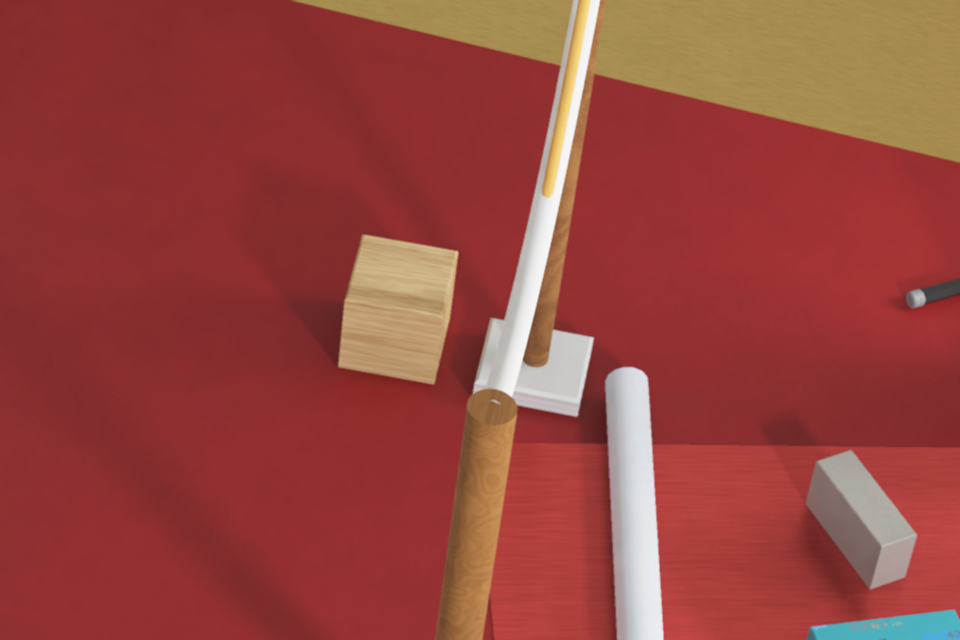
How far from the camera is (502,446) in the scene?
4.919ft

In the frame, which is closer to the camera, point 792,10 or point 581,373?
point 581,373

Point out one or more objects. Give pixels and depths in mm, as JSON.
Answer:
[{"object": "block", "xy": [861, 519], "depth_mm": 1808}]

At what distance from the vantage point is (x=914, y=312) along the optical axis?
1.985 meters

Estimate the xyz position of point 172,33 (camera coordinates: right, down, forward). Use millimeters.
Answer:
(-198, -184, 2103)

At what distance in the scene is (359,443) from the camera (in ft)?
6.114

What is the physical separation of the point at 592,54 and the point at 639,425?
0.239 meters

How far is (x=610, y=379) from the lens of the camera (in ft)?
6.202

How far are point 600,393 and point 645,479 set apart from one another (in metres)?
0.094

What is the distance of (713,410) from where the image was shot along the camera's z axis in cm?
191.0

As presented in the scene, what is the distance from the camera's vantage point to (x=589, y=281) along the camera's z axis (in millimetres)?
1977

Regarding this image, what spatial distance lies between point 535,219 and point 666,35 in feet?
6.489

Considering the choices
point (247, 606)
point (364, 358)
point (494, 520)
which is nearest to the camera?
point (494, 520)

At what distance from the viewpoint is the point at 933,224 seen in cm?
204.4

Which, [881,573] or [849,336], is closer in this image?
[881,573]

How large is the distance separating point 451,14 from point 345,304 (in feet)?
5.700

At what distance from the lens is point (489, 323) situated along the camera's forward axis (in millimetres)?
1923

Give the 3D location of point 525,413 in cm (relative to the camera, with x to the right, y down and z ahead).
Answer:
(2.6, 5.4, 189.3)
